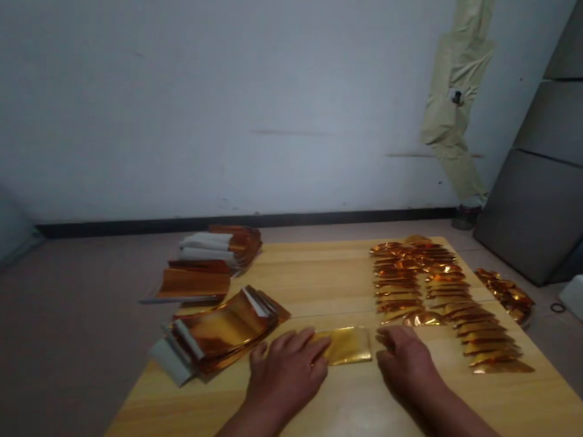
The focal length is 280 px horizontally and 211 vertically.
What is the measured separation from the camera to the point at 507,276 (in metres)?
1.170

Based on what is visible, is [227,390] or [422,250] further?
[422,250]

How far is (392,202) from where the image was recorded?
170.1 cm

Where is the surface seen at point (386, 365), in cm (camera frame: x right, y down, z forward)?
(12.2, 26.4, 33.4)

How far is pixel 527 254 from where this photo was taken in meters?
1.070

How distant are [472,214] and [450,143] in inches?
25.42

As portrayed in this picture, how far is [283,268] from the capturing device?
2.106ft

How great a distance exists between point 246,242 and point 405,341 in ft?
1.450

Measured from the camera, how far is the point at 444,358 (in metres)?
0.357

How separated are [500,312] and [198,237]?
0.627m

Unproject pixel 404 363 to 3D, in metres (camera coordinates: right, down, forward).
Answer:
(0.139, 0.249, 0.311)

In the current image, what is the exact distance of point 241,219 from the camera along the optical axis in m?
2.139

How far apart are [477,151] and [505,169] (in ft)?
1.298

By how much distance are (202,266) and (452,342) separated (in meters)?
0.509

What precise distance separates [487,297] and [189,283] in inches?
23.84

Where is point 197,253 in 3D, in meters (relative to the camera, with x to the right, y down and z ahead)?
(-0.179, 0.095, 0.631)

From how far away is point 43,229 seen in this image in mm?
2098

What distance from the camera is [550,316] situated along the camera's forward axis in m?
0.865

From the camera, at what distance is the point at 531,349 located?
0.332m
